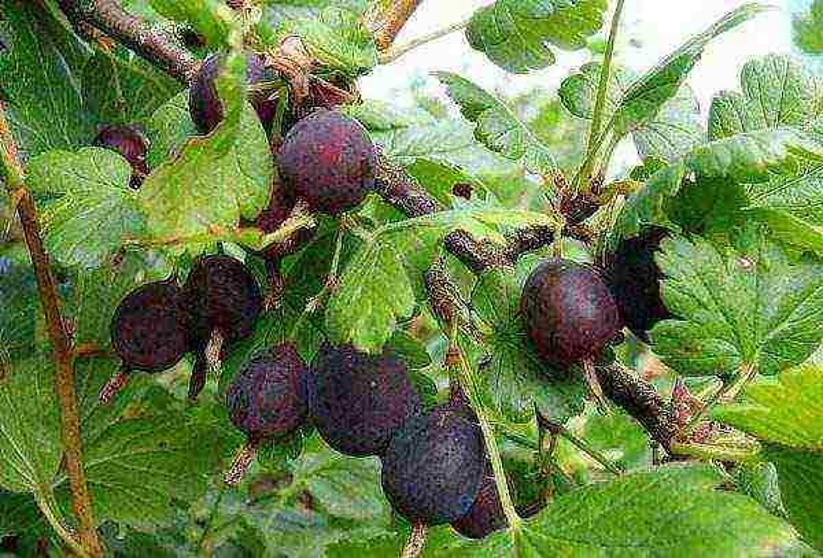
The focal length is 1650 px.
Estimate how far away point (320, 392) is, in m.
0.244
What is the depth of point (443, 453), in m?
0.230
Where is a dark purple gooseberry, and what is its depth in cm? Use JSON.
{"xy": [266, 401], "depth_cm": 24.3}
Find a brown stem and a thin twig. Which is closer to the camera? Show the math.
Brown stem: at (638, 402), depth ~ 24.4 cm
Thin twig: at (420, 41), depth ~ 27.5 cm
Depths: 24.4 < 27.5
Closer: brown stem
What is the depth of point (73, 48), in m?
0.323
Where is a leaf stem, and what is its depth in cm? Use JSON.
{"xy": [488, 443], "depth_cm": 23.7}
